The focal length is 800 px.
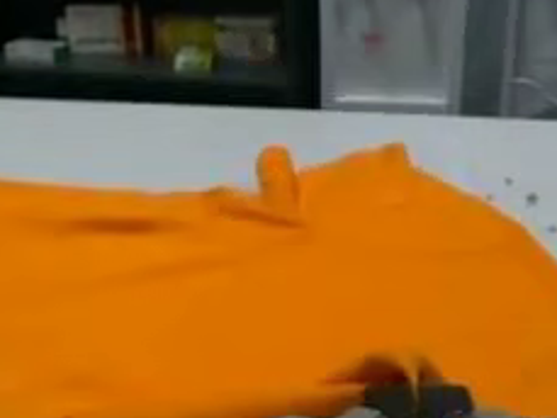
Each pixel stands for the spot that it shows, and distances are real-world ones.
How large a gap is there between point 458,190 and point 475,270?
9.9cm

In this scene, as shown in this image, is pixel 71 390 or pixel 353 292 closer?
pixel 71 390

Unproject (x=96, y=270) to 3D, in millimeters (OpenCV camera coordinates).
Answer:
(-104, 36, 481)

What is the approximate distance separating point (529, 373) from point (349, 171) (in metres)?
0.233

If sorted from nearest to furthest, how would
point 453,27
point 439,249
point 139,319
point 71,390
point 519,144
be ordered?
point 71,390, point 139,319, point 439,249, point 519,144, point 453,27

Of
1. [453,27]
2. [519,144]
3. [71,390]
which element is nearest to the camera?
[71,390]

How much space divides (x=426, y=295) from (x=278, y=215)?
0.121 metres

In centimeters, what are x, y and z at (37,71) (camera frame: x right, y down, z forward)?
(-54.6, -31.7, 191.1)

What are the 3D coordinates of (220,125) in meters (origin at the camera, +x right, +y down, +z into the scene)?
(-0.047, -0.071, 0.682)

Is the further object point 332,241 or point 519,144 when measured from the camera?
point 519,144

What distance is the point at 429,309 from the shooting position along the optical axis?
1.406ft

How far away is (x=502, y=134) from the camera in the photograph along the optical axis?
2.093 feet

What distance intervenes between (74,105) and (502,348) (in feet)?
1.571

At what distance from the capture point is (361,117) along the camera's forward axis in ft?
2.236

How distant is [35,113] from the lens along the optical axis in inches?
28.31

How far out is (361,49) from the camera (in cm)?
166.2

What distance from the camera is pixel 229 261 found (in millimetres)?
483

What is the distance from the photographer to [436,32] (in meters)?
1.613

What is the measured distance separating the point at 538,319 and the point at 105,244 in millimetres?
265

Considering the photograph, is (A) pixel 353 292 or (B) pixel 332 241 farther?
(B) pixel 332 241

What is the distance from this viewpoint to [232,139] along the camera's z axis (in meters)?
0.654

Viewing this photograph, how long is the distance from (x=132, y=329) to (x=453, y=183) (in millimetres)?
255

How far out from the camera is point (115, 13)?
1994 mm
